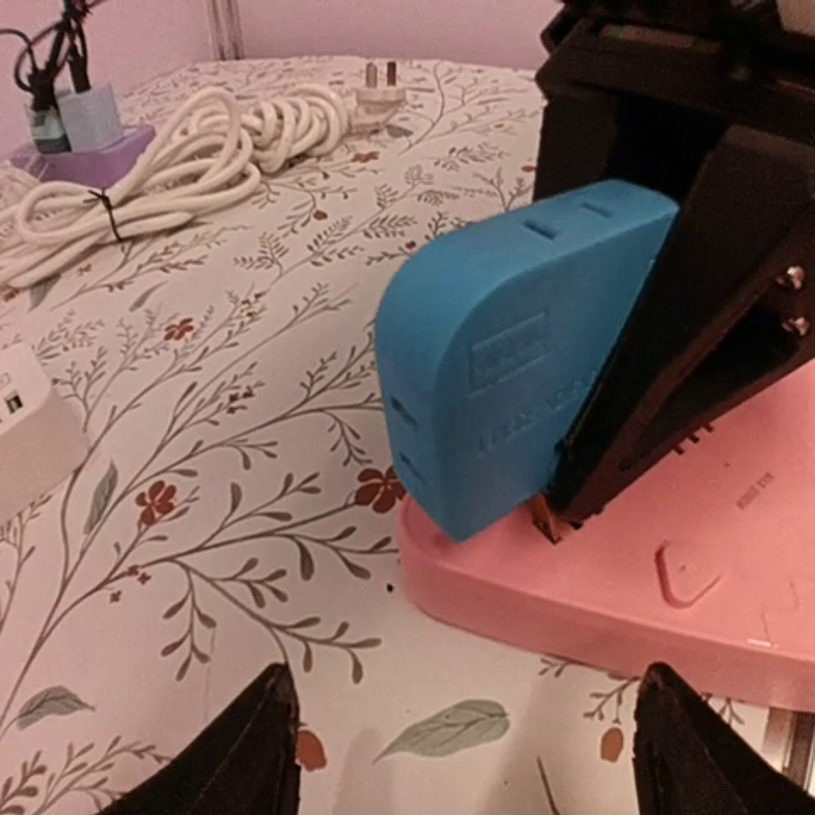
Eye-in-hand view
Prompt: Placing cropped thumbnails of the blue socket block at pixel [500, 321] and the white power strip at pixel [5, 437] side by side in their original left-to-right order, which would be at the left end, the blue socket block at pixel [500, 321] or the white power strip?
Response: the white power strip

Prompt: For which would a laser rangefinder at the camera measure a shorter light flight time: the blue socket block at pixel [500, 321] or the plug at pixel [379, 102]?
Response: the blue socket block

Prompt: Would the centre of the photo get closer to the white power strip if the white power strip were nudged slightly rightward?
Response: yes

